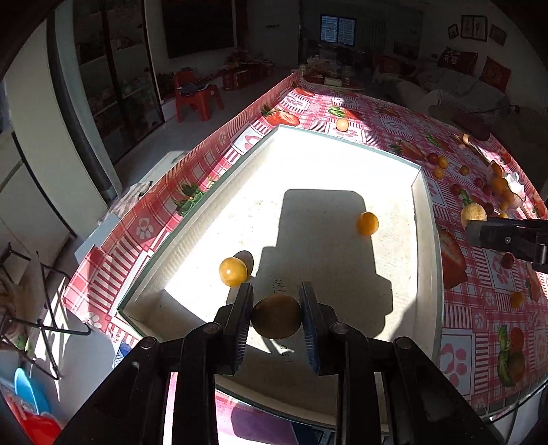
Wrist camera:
The camera sees the point at 310,406 at a depth of 102 millimeters.
The point at 177,327 is at a depth of 134 millimeters.
The nearer to the camera, of the point at 173,149 and the white tray located at 425,239, is the white tray located at 425,239.
The scene depth at the brown round fruit located at 276,322 is 101 millimeters.
The depth of the point at 105,278 is 120 millimeters.
The range from the camera to the point at 407,202 is 222 millimeters.
Comparing the point at 95,250 and the point at 412,310, the more distant object is the point at 412,310.
The distance of the white tray located at 425,239 from the brown round fruit located at 276,322 is about 161 millimeters.
